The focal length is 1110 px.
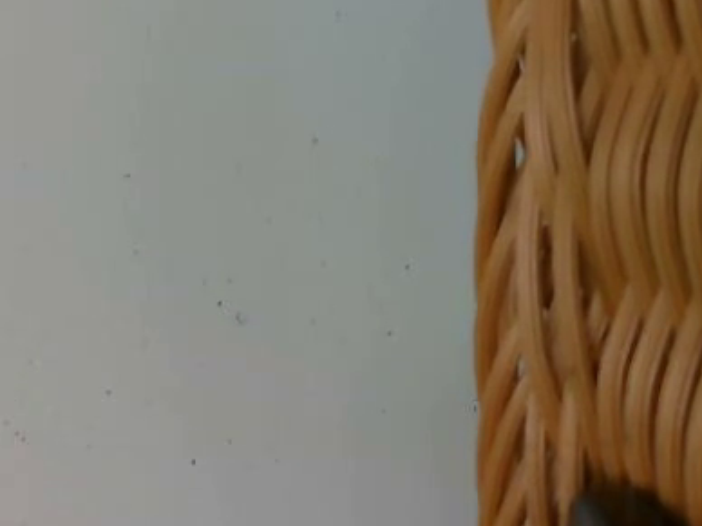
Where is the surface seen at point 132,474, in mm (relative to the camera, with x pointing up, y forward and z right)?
(-46, 240, -47)

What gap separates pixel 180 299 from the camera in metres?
0.24

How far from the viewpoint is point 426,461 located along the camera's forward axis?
10.97 inches

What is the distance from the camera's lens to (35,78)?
0.737 ft

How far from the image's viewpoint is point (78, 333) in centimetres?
23.2

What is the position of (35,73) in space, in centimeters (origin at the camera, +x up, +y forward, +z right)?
(3.9, 22.5, -6.5)

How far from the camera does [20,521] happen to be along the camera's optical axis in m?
0.23

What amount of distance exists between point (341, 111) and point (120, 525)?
107mm

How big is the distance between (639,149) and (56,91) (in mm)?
152

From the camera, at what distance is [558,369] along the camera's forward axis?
0.399 ft

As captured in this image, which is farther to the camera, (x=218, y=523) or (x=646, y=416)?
(x=218, y=523)

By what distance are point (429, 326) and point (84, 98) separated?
0.10 meters

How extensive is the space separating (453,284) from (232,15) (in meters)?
0.09

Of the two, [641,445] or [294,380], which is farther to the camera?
[294,380]

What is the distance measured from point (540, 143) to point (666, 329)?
0.95 inches

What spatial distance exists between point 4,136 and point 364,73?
3.43 inches

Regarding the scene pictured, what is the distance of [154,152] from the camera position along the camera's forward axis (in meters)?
0.24

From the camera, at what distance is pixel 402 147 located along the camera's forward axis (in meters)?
0.27

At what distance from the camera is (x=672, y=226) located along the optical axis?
4.08 inches

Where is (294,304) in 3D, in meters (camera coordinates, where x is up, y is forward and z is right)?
(-0.010, 0.258, -0.013)

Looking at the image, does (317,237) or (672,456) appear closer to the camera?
(672,456)
